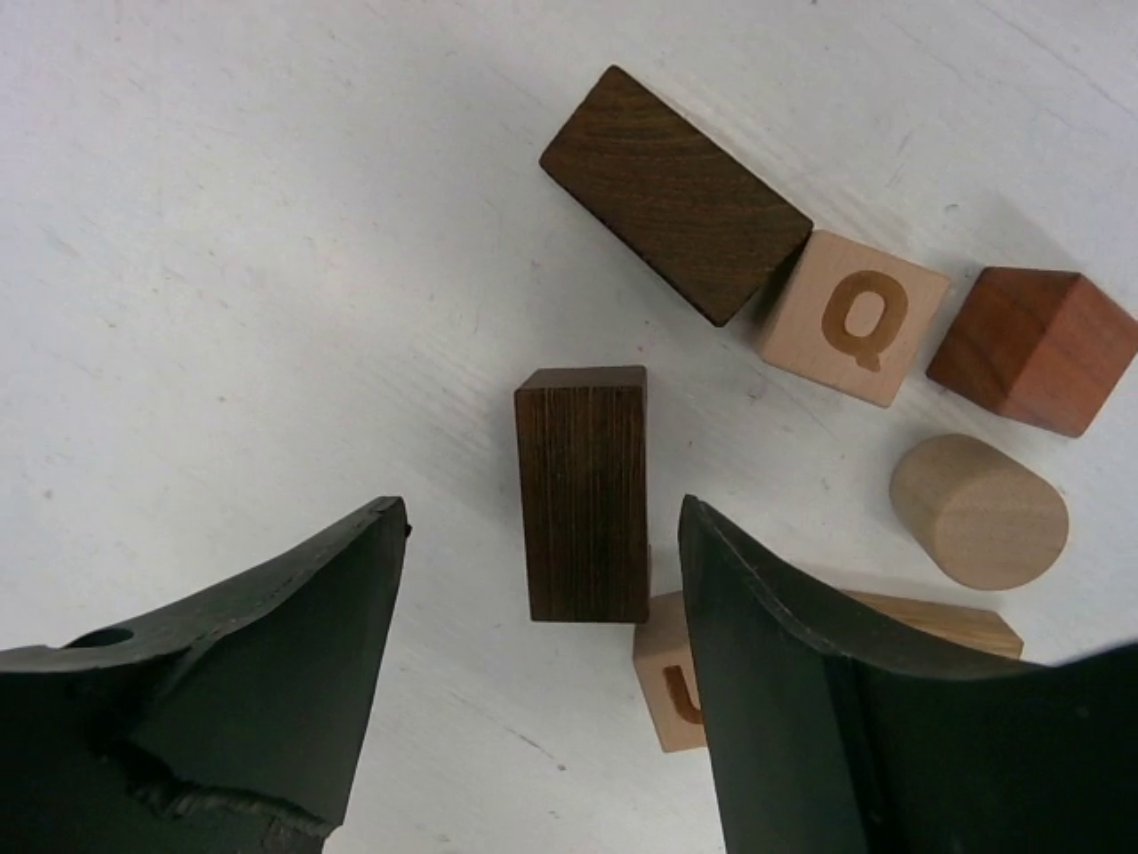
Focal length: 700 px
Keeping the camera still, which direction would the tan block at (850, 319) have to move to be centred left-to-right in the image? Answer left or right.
Left.
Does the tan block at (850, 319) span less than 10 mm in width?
No.
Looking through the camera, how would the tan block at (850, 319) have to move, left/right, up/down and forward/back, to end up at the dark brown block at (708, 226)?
Left: 28 mm / up: 22 mm / forward: 8 mm.
